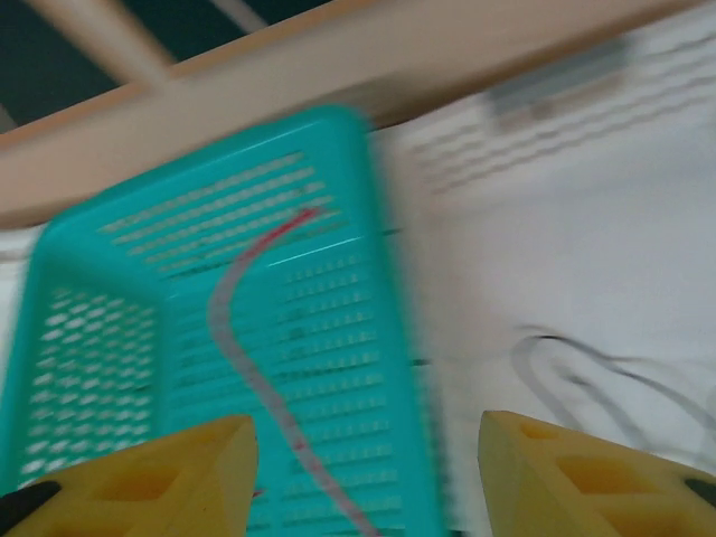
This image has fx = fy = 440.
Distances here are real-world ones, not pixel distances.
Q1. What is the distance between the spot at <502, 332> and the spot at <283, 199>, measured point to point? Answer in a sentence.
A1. The spot at <283, 199> lies at a distance from the spot at <502, 332> of about 171 millimetres.

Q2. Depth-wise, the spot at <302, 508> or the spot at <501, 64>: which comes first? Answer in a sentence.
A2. Depth-wise, of the spot at <302, 508> and the spot at <501, 64>, the nearer is the spot at <302, 508>.

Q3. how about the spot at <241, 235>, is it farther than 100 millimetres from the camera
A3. Yep

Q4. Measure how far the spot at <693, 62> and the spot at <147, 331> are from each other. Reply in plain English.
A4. Straight-line distance, the spot at <693, 62> to the spot at <147, 331>: 405 millimetres.

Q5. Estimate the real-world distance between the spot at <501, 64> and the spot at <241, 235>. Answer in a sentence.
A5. Measured point to point, the spot at <501, 64> and the spot at <241, 235> are 234 millimetres apart.

